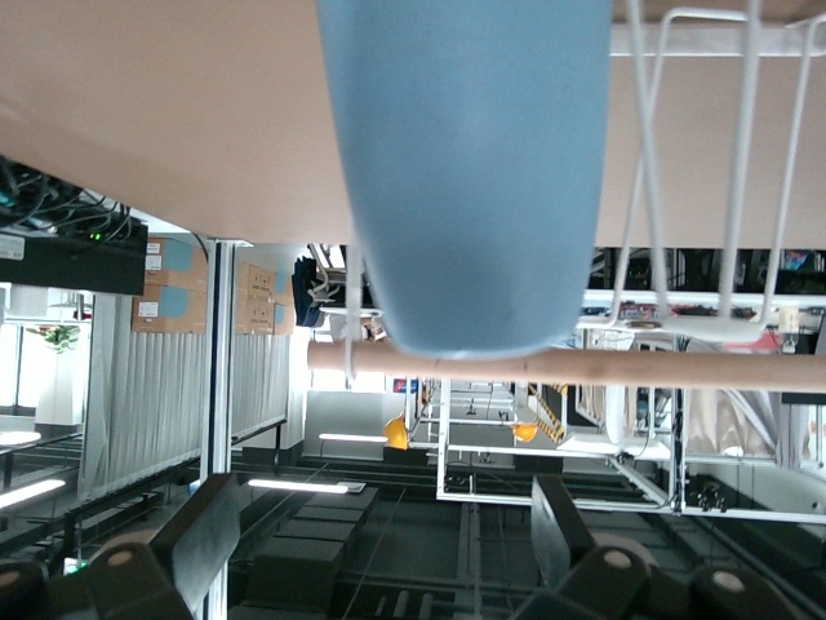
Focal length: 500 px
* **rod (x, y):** (645, 366)
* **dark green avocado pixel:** can't see any dark green avocado
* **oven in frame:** no
